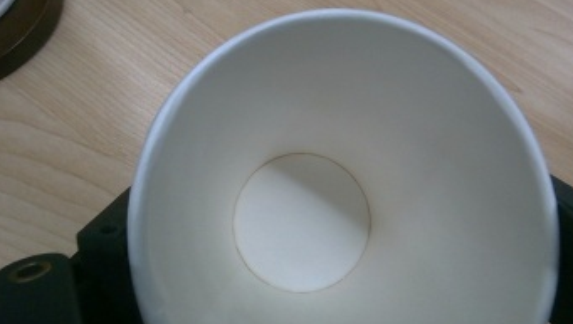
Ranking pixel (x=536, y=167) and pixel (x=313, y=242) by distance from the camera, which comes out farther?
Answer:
pixel (x=313, y=242)
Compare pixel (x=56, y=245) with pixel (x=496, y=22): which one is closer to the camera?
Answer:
pixel (x=56, y=245)
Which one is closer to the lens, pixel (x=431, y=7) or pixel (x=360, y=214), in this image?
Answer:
pixel (x=360, y=214)
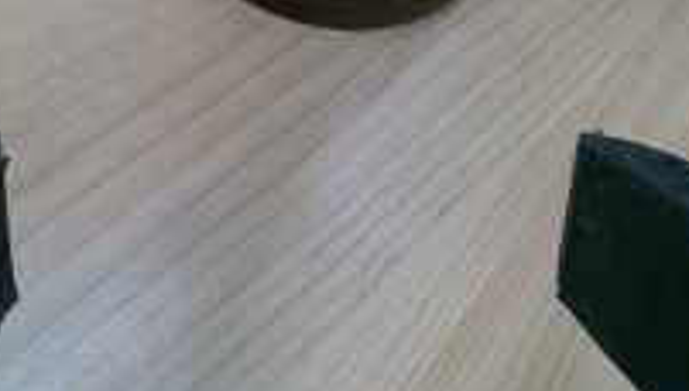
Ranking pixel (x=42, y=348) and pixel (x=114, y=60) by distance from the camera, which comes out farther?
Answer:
pixel (x=114, y=60)
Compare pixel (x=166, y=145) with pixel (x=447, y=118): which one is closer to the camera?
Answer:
pixel (x=166, y=145)
